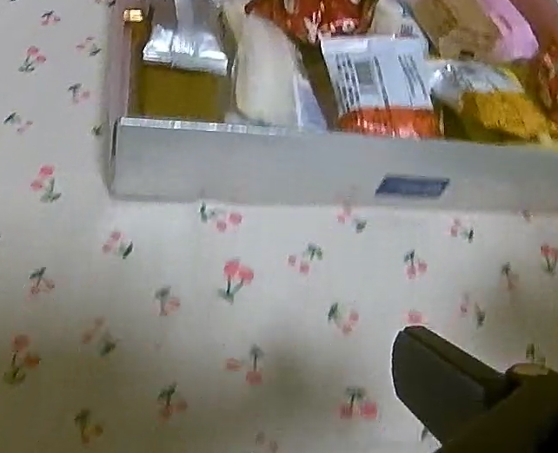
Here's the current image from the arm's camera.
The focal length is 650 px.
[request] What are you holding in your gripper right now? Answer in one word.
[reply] Nothing
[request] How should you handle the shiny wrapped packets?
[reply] Grip gently, avoid crushing them
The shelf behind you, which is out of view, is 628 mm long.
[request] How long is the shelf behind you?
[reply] 628 mm
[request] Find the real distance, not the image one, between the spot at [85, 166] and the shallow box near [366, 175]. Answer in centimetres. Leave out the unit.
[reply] 11.8
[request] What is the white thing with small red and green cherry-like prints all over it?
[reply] A patterned cloth or table covering
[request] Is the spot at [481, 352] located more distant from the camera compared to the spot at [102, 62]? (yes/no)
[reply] no
